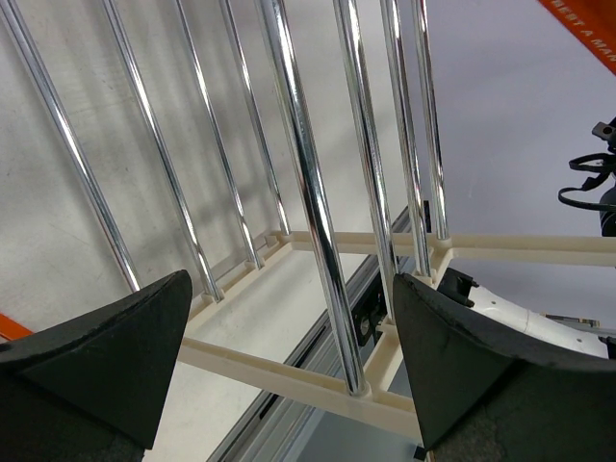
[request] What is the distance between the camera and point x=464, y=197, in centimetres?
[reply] Roughly 83.5 centimetres.
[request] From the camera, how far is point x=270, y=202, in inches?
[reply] Roughly 16.8 inches.
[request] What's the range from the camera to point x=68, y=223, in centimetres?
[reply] Its depth is about 25.2 centimetres.
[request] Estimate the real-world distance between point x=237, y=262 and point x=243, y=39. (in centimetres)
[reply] Somewhere around 22.8 centimetres.
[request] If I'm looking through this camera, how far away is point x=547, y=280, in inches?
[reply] Close to 33.2 inches.
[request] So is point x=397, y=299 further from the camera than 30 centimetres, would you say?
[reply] no
